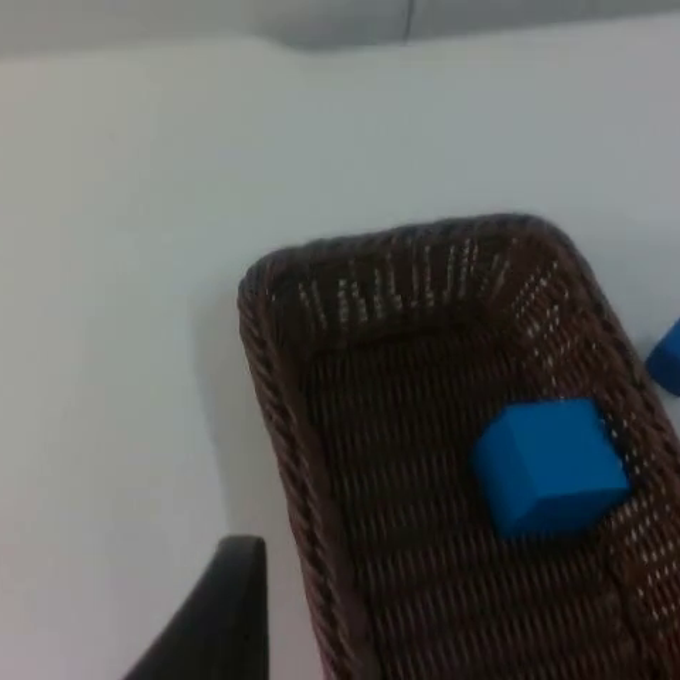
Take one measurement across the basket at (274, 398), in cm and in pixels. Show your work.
Actual size ≈ 19.2 cm
Edge pixels: (289, 518), (670, 424)
Apparent size = √((670 - 289)² + (518 - 424)²) = 392 px
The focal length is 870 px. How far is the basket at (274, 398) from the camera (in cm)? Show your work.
Distance = focal length · actual size / apparent size = 870 · 19.2 / 392 = 42.6 cm
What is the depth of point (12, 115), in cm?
60.1
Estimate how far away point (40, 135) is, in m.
0.594
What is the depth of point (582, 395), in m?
0.469
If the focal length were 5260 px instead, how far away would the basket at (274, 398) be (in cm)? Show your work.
Distance = focal length · actual size / apparent size = 5260 · 19.2 / 392 = 257.6 cm
